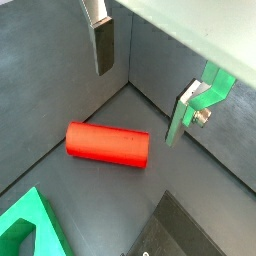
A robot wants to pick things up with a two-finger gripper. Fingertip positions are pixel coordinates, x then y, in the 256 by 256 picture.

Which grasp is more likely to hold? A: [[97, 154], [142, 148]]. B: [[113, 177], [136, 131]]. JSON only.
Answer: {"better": "B", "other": "too_narrow"}

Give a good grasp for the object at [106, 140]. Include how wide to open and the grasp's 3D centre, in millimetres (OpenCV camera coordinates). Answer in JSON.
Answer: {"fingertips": [[95, 174], [112, 126]], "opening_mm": 86, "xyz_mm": [-40, 29, 307]}

